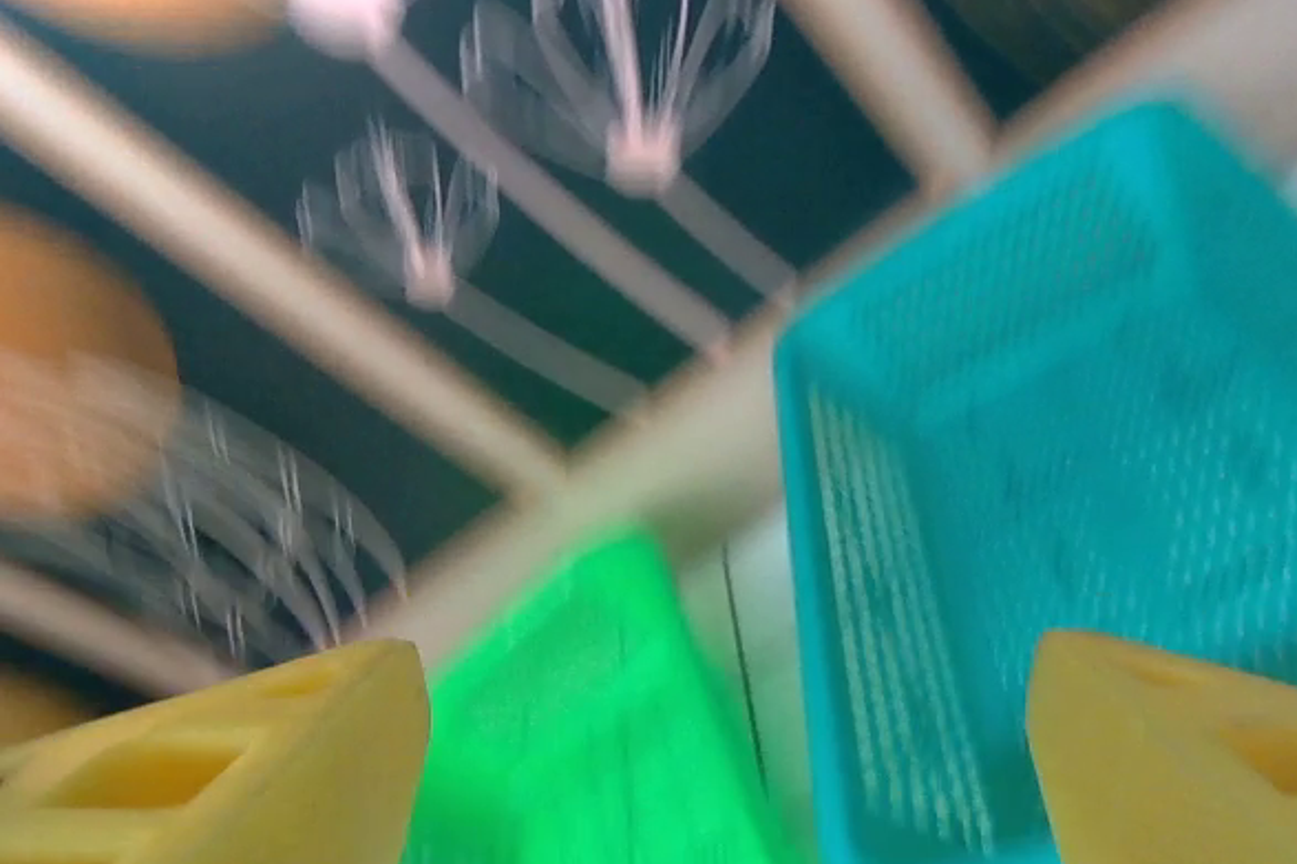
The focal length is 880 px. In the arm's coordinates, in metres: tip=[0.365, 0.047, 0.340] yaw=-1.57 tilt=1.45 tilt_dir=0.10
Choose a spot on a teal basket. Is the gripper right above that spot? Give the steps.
Teal basket: at (1112, 405)
Going straight down, the gripper lands: below the image
Gap right in the image ≈ 0.028 m
Gap up in the image ≈ 0.322 m
Image right, in the arm's axes = (cos(yaw), sin(yaw)) = (cos(-1.57), sin(-1.57)) = (0.001, -1.000)
Image up, in the arm's axes = (-sin(yaw), cos(yaw)) = (1.000, 0.001)
Move = gap right · image right + gap up · image up = 0.028 · (0.001, -1.000) + 0.322 · (1.000, 0.001) = (0.322, -0.028) m
New position = tip + move = (0.365, 0.047) + (0.322, -0.028) = (0.687, 0.019) m
Distance to move = √(0.322² + (-0.028)²) = 0.323 m
Lined up (within 0.02 m)? 0.323 ≥ 0.02, so no
